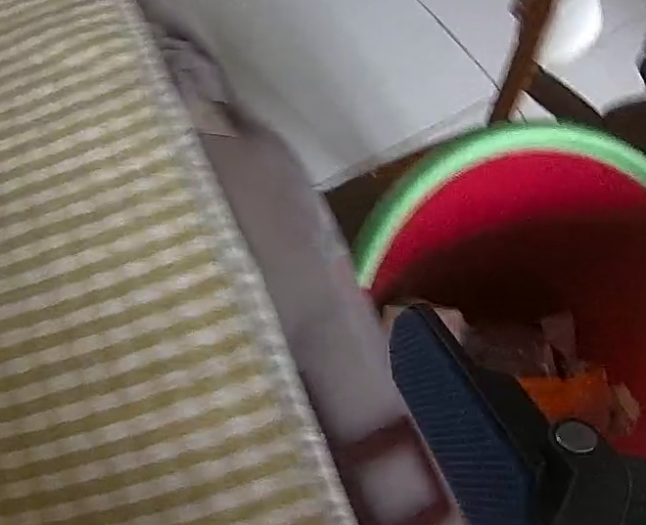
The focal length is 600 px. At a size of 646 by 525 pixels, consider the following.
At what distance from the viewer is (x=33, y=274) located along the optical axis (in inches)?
7.54

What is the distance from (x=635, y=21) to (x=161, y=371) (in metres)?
1.535

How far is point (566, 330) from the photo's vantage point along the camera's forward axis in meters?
0.439

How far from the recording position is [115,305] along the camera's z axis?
18.9 cm

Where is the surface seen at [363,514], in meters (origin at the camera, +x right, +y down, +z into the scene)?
(0.016, 0.075, 0.169)

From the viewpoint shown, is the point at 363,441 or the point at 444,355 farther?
the point at 363,441

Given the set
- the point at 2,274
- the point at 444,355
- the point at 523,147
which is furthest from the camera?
the point at 523,147

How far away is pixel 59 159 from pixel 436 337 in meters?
0.167

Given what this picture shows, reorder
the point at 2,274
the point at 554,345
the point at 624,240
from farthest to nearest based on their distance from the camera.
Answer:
the point at 554,345 → the point at 624,240 → the point at 2,274

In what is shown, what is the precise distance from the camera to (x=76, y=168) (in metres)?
0.208

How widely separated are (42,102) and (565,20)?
53.0 cm

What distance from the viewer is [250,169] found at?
0.723 feet

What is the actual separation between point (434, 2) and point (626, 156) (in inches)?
43.55

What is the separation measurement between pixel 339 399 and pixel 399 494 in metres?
0.036

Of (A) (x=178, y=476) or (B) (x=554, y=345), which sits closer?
(A) (x=178, y=476)

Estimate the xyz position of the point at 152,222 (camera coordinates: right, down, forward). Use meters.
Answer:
(-0.059, -0.013, 0.201)

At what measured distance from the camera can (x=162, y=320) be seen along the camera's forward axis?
0.618 feet

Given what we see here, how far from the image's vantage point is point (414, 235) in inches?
13.08

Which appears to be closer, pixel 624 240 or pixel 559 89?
pixel 624 240

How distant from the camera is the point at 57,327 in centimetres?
18.5

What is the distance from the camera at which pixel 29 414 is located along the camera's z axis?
0.568 feet

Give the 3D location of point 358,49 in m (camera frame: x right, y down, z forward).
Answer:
(0.087, -0.440, 1.215)

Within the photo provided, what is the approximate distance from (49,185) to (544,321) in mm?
374
